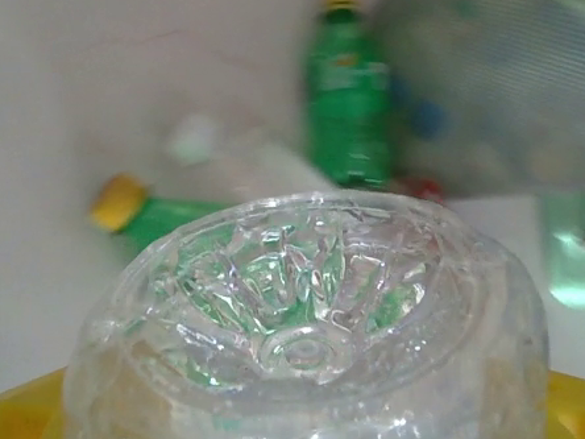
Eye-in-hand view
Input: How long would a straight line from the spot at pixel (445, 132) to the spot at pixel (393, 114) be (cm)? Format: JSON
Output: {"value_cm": 4.7}
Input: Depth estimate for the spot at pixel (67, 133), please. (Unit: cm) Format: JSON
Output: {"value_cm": 29.8}
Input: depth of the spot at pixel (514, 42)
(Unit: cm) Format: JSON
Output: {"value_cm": 32.3}
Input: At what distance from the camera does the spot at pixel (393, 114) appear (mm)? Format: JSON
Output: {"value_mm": 418}
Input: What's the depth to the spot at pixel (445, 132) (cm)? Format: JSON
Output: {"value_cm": 39.5}
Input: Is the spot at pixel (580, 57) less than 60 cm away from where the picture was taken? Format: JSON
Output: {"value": true}
